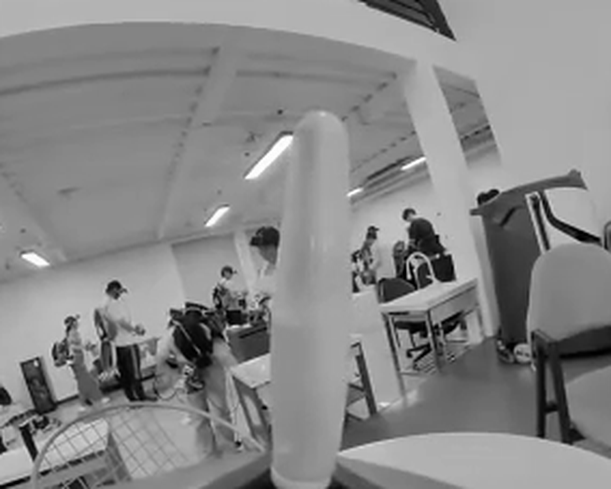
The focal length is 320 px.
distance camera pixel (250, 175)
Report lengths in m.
approx. 4.19 m
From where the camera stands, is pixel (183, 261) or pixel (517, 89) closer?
pixel (517, 89)
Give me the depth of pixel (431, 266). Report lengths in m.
approx. 2.55 m
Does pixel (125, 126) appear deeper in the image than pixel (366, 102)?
no
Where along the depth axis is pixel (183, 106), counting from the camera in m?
approx. 2.78 m
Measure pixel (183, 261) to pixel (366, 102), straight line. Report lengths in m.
approx. 4.18 m
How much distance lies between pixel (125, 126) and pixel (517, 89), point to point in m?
approx. 3.60 m
